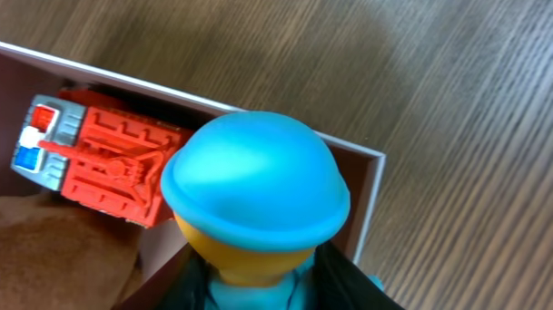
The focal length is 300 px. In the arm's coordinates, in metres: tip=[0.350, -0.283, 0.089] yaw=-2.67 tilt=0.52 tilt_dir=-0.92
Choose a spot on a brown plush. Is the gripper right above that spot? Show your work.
Brown plush: at (55, 250)
Where the gripper would land: (259, 251)
Error right in the image ≈ -0.098 m
Error up in the image ≈ -0.014 m
Image right, in the arm's axes = (cos(yaw), sin(yaw)) = (cos(-2.67), sin(-2.67)) = (-0.891, -0.454)
Image up, in the arm's axes = (-sin(yaw), cos(yaw)) = (0.454, -0.891)
Move = error right × image right + error up × image up = -0.098 × (-0.891, -0.454) + (-0.014) × (0.454, -0.891) = (0.081, 0.057) m
Goal = tip + move = (0.350, -0.283) + (0.081, 0.057) = (0.431, -0.226) m
Distance to move = √(0.081² + 0.057²) = 0.099 m
Lined up (within 0.02 m)? 0.099 ≥ 0.02, so no
